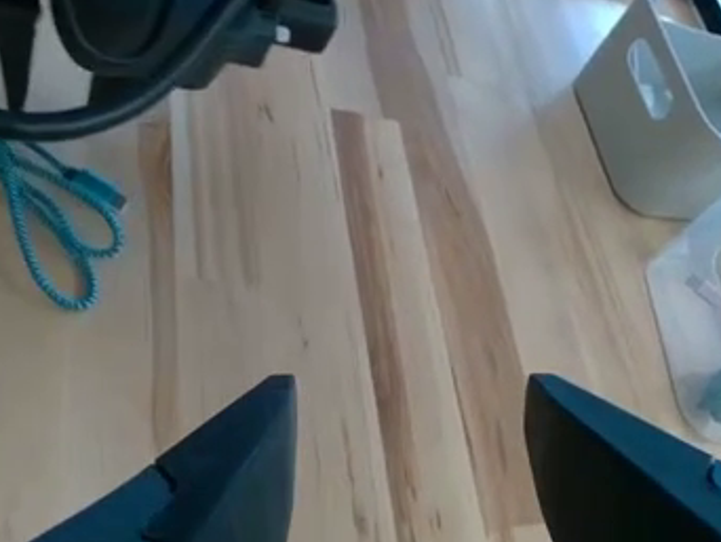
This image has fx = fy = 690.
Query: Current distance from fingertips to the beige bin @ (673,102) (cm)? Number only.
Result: 37.1
